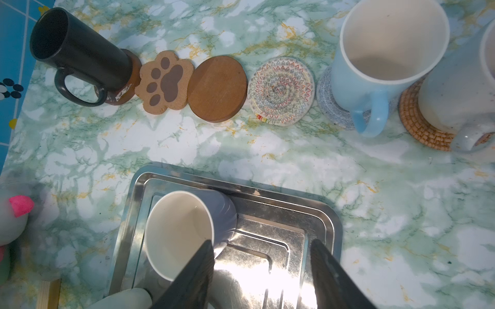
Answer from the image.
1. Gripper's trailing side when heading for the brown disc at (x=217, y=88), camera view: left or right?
right
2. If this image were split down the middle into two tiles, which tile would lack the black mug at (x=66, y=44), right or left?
right
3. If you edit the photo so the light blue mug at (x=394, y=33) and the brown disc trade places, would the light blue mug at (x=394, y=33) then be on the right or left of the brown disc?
left
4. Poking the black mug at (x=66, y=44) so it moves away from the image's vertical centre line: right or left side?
right
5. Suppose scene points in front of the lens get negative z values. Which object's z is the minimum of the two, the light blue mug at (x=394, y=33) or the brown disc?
the brown disc
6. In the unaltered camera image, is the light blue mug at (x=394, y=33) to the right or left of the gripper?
right
